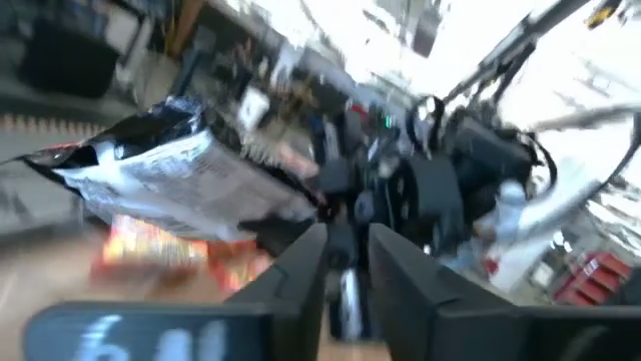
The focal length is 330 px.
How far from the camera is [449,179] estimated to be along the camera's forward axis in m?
0.221

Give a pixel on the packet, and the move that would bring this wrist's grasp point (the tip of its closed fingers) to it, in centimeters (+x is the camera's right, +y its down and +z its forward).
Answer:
[171,181], offset (-8.3, -2.0, 4.6)

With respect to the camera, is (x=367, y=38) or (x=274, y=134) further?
(x=274, y=134)

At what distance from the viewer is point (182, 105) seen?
0.491 feet

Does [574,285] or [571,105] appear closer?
[571,105]

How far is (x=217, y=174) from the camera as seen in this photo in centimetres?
15.7

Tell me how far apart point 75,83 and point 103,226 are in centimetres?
320.5

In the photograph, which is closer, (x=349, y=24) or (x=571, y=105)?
(x=571, y=105)

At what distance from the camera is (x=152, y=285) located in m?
0.402

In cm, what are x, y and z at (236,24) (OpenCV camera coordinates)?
(-143.0, -264.1, 537.4)

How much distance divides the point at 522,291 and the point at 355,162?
5.910 meters

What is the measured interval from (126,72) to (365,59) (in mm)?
3341

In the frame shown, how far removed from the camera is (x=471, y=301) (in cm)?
6.0

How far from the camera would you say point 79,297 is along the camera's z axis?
335mm

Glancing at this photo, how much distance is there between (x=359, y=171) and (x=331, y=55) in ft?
17.524

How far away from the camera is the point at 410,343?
0.231ft

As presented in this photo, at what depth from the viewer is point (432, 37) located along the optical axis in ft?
13.587

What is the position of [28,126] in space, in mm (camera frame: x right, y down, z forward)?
(-1971, -377, 2150)
